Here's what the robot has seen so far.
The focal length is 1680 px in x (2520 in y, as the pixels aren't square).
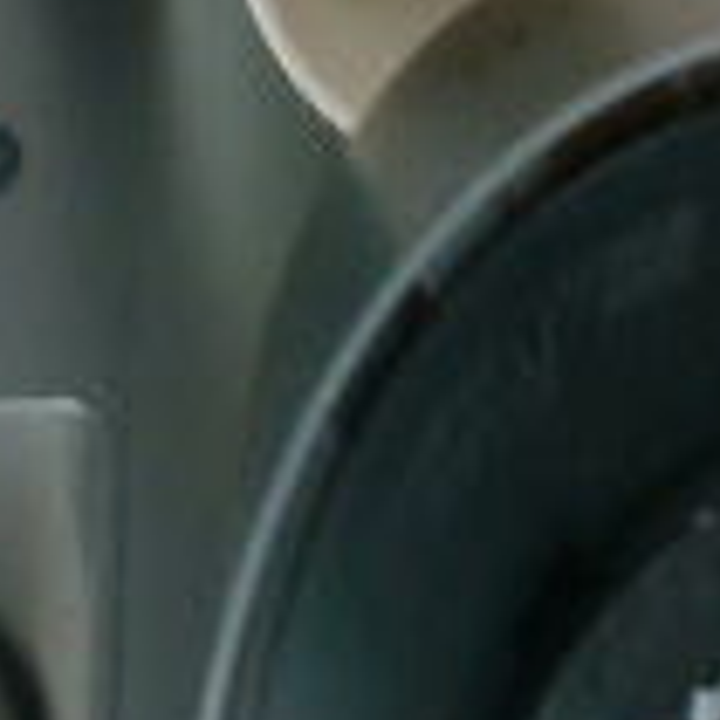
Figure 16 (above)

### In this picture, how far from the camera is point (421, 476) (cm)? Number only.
13.2

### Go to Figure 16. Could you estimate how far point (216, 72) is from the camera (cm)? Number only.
34.0

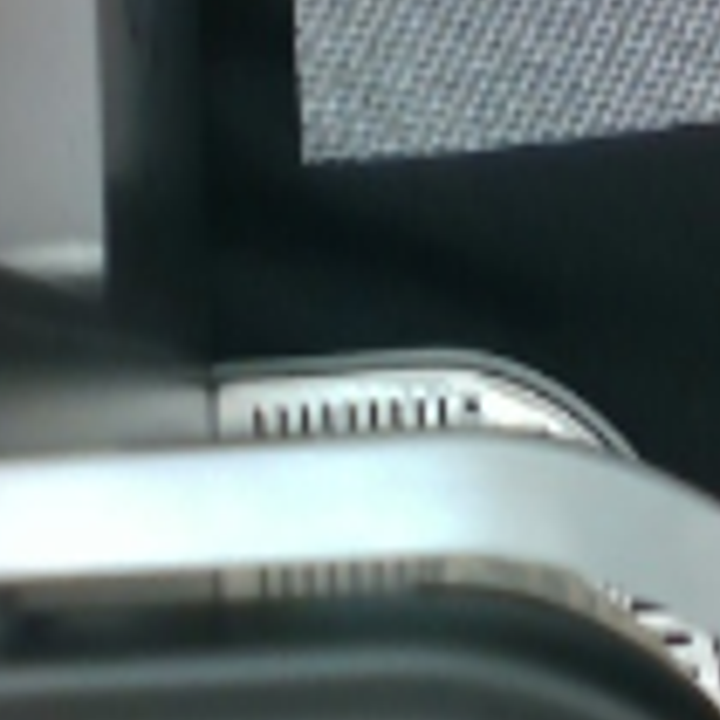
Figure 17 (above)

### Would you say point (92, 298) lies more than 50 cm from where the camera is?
no

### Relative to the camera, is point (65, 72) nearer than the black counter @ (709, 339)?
yes

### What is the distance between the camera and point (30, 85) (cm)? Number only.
30.7

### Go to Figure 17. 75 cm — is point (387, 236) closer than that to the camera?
yes

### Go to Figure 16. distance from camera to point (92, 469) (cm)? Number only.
30.5

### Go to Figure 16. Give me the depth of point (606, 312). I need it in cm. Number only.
13.0

